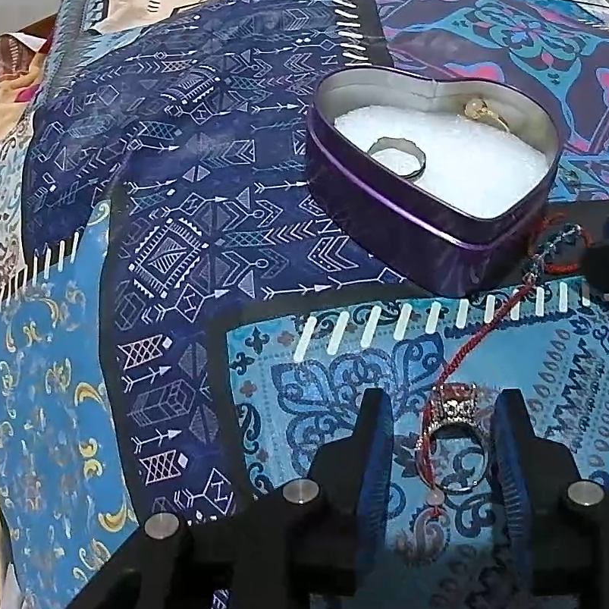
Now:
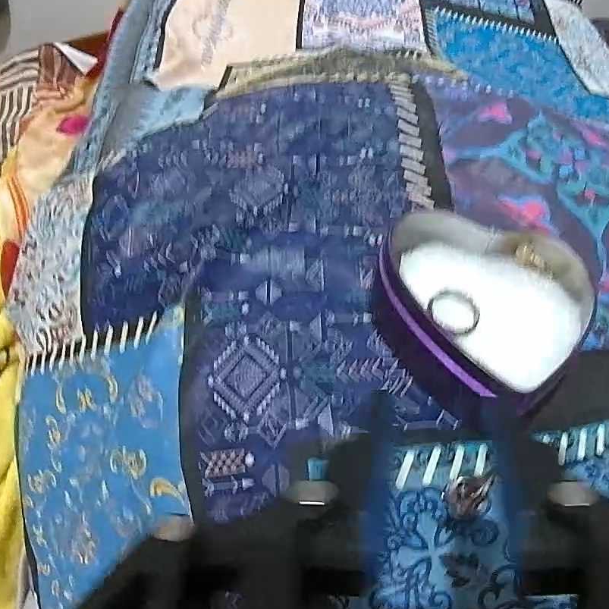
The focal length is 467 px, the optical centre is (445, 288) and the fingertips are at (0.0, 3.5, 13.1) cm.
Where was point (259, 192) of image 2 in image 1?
[190, 85]
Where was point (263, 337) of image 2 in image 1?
[187, 215]
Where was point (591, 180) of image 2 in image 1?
[548, 46]
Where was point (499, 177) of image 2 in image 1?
[446, 48]
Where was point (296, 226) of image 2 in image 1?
[227, 112]
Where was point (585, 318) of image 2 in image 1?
[551, 163]
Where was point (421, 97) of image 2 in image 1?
out of view
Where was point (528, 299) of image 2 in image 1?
[484, 149]
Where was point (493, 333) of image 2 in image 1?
[439, 174]
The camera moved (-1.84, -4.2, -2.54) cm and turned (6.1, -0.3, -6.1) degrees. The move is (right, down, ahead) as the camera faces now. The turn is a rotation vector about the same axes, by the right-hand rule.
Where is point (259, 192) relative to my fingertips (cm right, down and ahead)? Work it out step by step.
Same point in image 1: (190, 85)
Lens distortion: too large to triangulate
Estimated depth ≈ 23.0 cm
Right of the camera ≈ -9.9 cm
Down from the camera ≈ -5.1 cm
Offset = (right, down, depth) - fingertips = (-9.9, -5.1, 23.0) - (0.0, 3.5, 13.1) = (-9.9, -8.6, 9.9) cm
If I closed now, would that point be between the fingertips? no
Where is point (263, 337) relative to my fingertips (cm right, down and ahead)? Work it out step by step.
Same point in image 1: (187, 215)
Lens distortion: too large to triangulate
Estimated depth ≈ 18.5 cm
Right of the camera ≈ -7.7 cm
Down from the camera ≈ 2.1 cm
Offset = (right, down, depth) - fingertips = (-7.7, 2.1, 18.5) - (0.0, 3.5, 13.1) = (-7.7, -1.4, 5.4) cm
If I closed now, would that point be between the fingertips? no
